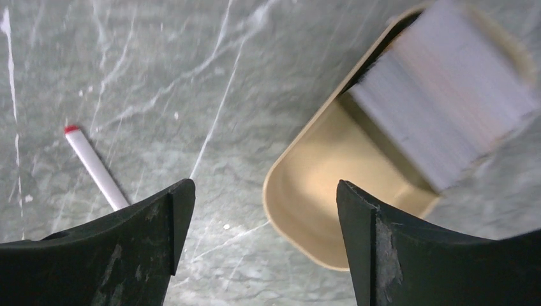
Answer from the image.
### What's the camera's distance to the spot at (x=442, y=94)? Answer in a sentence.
The depth is 16.1 cm.

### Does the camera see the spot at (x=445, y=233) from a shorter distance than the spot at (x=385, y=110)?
yes

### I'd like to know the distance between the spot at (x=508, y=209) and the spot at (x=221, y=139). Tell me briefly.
About 24.5 cm, straight-line.

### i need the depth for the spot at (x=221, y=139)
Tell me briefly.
Somewhere near 24.2 cm.

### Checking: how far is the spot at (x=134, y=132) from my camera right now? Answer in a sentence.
I'd say 25.0 cm.

